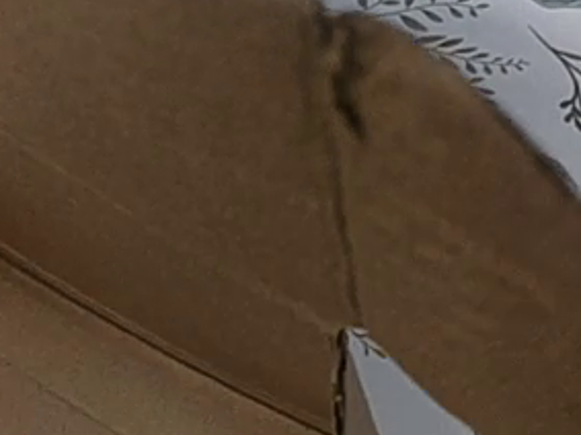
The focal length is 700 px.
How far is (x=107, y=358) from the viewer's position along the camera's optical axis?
0.752 ft

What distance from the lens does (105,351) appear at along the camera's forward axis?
23.0 centimetres

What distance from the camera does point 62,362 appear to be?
233mm

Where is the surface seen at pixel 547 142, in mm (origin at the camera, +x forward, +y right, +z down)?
(235, 91, -26)

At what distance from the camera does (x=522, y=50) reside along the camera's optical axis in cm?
25.2

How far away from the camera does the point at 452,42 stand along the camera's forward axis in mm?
260

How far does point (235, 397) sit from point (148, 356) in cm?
3.3

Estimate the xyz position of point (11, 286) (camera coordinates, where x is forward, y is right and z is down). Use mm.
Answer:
(242, -102, 26)

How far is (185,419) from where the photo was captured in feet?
0.712

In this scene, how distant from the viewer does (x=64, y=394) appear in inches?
9.03

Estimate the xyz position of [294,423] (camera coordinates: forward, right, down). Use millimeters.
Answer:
(206, 1, 62)

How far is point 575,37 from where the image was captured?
0.815 ft

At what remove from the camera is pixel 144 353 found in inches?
8.89
